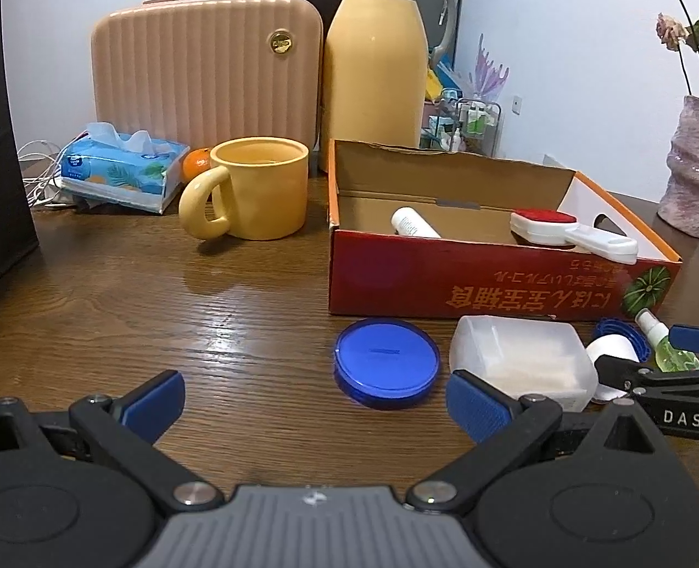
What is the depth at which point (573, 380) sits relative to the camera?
215mm

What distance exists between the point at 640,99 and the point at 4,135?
54.90 inches

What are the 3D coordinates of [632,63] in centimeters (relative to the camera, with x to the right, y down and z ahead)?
(87.5, -65.1, 88.7)

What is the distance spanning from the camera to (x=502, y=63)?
184.7 cm

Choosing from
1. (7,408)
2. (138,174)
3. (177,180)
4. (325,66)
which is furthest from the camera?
(325,66)

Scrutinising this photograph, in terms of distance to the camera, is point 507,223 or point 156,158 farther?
point 507,223

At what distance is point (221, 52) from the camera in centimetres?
41.6

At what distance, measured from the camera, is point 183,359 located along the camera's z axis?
0.25 m

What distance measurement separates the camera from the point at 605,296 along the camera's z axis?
11.85 inches

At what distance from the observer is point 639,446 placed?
0.241 ft

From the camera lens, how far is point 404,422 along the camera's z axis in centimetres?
22.8

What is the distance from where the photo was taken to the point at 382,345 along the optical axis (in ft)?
0.85

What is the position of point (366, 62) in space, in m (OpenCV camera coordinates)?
(0.025, -0.266, 0.445)

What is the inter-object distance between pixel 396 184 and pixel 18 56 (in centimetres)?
329.9

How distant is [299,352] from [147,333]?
0.360 ft

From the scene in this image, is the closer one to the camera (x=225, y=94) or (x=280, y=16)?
(x=280, y=16)

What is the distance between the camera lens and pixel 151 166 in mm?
382

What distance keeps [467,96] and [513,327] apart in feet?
7.89

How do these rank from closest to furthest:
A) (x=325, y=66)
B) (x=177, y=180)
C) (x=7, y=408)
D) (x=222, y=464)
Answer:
(x=7, y=408)
(x=222, y=464)
(x=177, y=180)
(x=325, y=66)

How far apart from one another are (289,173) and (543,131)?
5.025 feet

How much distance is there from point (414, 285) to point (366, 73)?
30.7cm

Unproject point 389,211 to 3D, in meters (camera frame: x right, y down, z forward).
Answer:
(0.045, -0.082, 0.458)

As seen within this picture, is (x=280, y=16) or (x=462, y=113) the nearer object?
(x=280, y=16)
